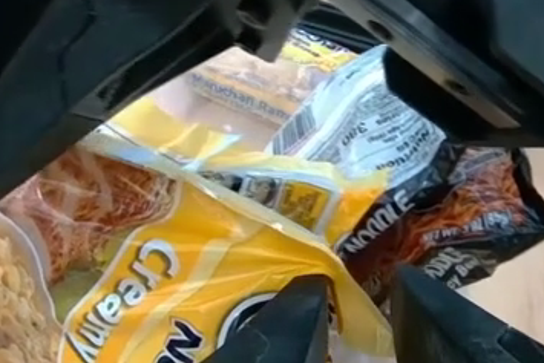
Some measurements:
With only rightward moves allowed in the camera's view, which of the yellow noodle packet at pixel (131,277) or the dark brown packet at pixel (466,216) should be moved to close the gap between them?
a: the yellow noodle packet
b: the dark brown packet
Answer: a: the yellow noodle packet
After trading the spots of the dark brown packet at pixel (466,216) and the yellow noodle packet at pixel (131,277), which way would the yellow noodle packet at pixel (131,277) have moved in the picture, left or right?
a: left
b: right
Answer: b: right
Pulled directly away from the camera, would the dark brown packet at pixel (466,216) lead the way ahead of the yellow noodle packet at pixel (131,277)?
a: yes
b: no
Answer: a: yes
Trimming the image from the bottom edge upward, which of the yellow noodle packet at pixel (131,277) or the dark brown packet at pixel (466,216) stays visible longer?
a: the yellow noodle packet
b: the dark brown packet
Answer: b: the dark brown packet
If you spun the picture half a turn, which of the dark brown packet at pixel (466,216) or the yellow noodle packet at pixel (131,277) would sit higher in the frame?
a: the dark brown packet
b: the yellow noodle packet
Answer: b: the yellow noodle packet
